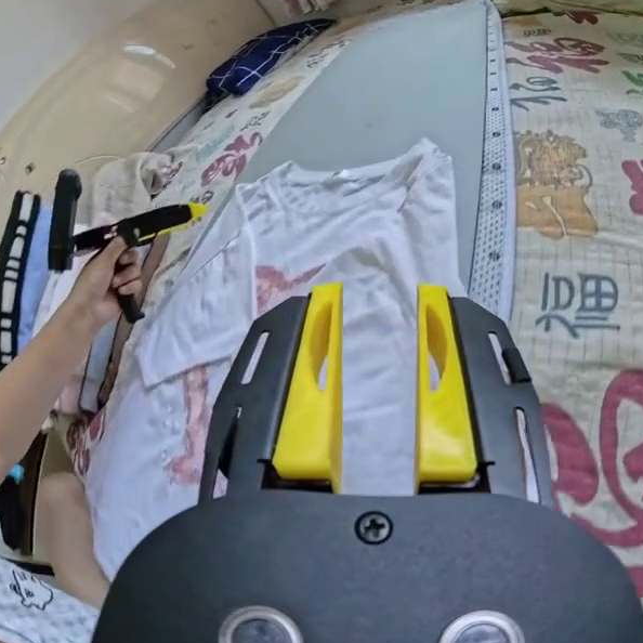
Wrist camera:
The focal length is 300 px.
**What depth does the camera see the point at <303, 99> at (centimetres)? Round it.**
62 centimetres.

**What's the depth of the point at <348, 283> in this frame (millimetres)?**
307 millimetres.

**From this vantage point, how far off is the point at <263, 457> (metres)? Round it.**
0.07 metres.

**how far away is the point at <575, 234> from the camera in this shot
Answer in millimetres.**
213 millimetres.

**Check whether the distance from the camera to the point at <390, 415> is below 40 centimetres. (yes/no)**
Yes.

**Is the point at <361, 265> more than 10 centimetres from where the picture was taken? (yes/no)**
Yes.

